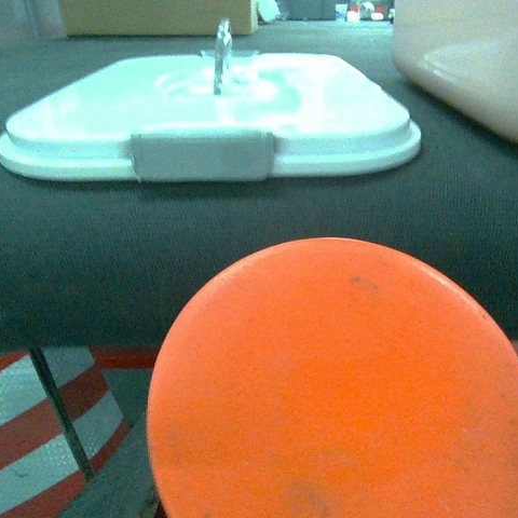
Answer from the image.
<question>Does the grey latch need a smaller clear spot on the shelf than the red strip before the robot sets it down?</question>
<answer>yes</answer>
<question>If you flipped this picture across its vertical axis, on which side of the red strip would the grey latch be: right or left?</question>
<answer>left</answer>
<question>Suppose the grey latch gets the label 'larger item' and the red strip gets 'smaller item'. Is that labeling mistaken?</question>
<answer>yes</answer>
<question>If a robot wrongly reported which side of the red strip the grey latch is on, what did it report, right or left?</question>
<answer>left</answer>
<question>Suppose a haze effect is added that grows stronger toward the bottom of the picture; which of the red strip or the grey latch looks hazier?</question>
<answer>the red strip</answer>
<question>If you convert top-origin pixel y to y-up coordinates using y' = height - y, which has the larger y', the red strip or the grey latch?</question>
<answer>the grey latch</answer>
